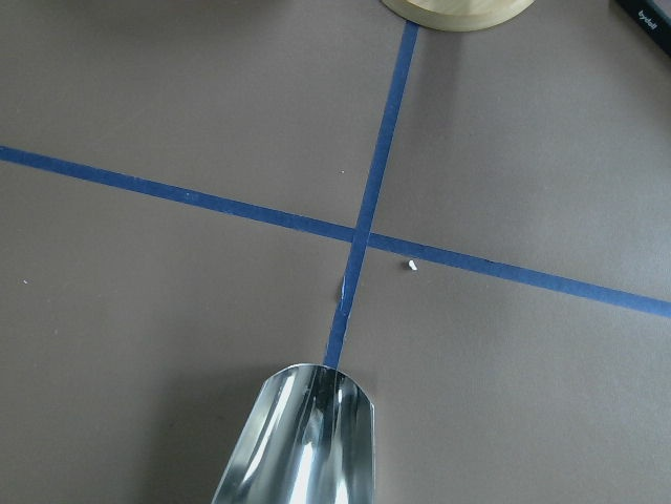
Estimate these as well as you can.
[request] Range to pixel <9, 424> (cm)? No need to be exact.
[reply] approximately 32cm
[request] For the log: distance between pixel <9, 424> and pixel <553, 328> (cm)? No need to be exact.
[reply] approximately 37cm
[request] Need depth of pixel <122, 117> from the camera. [cm] No need to be exact.
[reply] approximately 34cm
[request] Checking: how far is pixel <591, 338> from my camera right now (cm)? No need to be exact.
[reply] approximately 32cm
[request] For this image, determine the depth of pixel <415, 130>. [cm] No need to be exact.
[reply] approximately 34cm
[request] Pixel <653, 465>: more than 10cm from the lens or not? Return a boolean.
[reply] true
[request] What depth does the camera see pixel <149, 38> at (cm)? No need to be exact.
[reply] approximately 35cm
